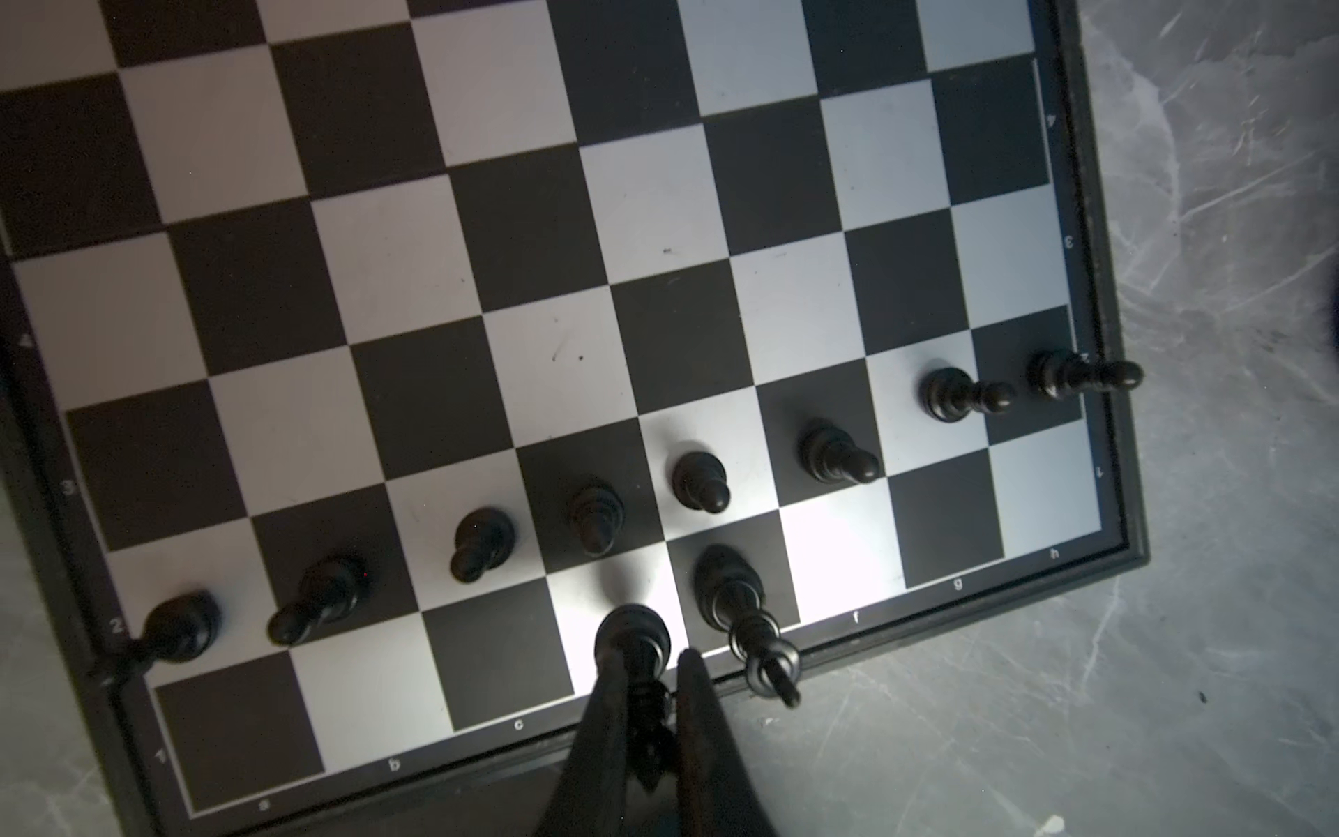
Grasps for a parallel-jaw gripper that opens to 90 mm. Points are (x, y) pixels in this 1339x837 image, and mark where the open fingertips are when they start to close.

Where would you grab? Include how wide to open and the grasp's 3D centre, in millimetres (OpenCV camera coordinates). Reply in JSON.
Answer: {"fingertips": [[1046, 411], [1087, 337]], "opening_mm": 25, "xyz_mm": [128, -10, 145]}

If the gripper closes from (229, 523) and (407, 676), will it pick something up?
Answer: Yes

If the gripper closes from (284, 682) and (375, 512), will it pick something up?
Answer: Yes

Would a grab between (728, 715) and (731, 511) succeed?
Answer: Yes

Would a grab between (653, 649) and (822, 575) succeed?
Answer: Yes

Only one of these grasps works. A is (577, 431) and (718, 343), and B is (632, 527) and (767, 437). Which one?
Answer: B

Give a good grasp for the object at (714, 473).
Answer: [[659, 441], [741, 516]]

